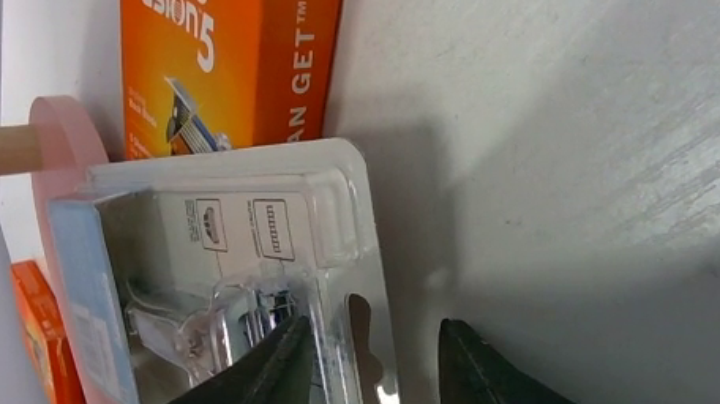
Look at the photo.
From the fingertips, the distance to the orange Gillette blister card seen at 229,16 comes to 3.5 in.
